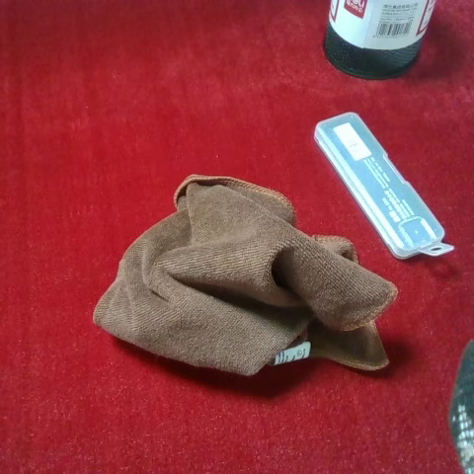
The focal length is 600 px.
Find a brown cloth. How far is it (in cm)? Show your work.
Pixel: (223, 283)
Edges: (129, 247), (374, 318)
Apparent size = √((374 − 129)² + (318 − 247)²) = 255 px
True size ≈ 14.9 cm
Distance = focal length × true size / apparent size = 600 × 14.9 / 255 = 35.1 cm
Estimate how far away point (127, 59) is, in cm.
56.8
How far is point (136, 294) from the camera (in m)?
0.35
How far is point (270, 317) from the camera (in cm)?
34.9
